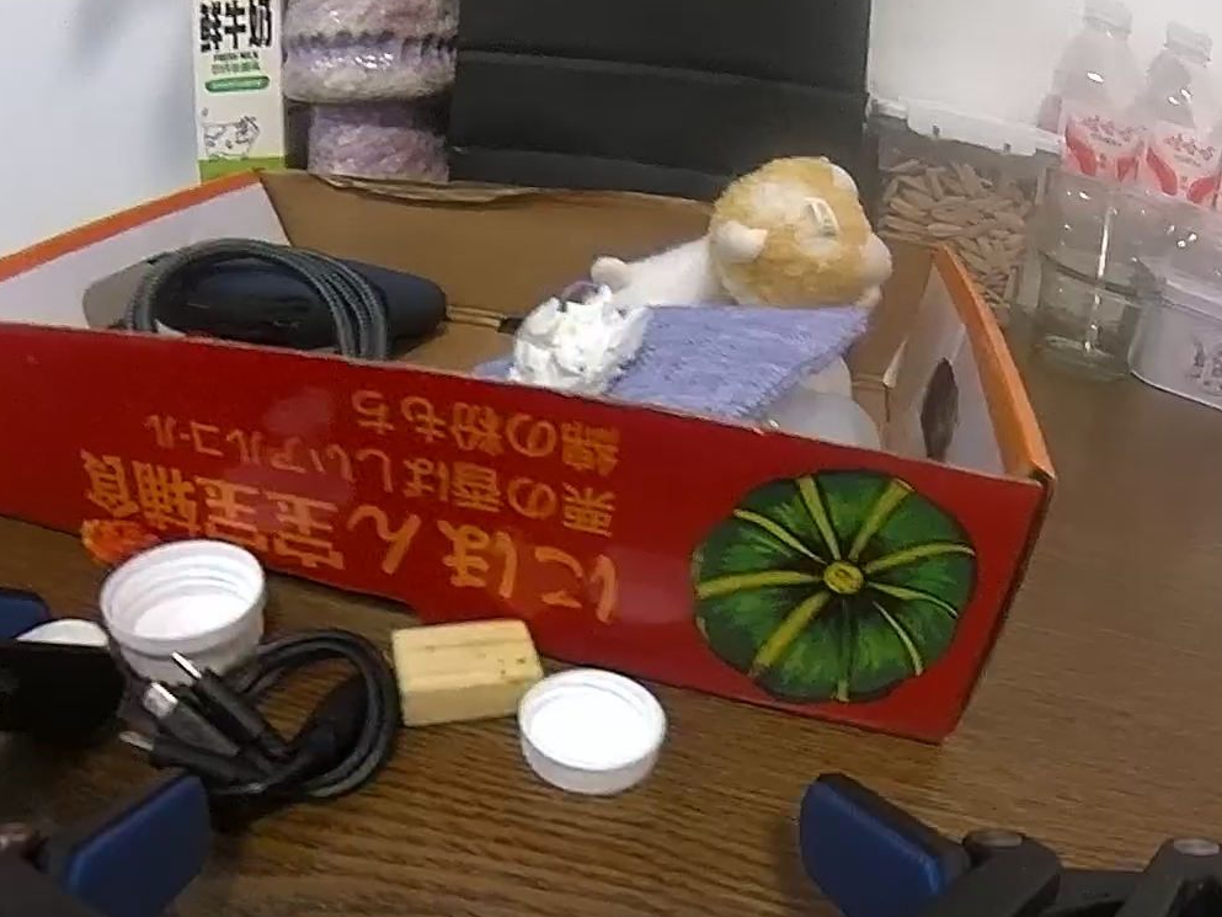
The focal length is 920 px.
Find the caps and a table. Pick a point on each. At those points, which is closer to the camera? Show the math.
Caps: pixel (588, 730), depth: about 18.9 cm
Table: pixel (1183, 660), depth: about 22.4 cm
Compare the depths: 18.9 < 22.4
Closer to the camera: caps
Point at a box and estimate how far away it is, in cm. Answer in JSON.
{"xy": [457, 524], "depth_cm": 20.8}
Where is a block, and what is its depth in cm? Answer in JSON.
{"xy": [465, 654], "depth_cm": 20.5}
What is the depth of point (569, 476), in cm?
19.1
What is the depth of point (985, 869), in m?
0.079
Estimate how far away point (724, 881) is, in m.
0.168
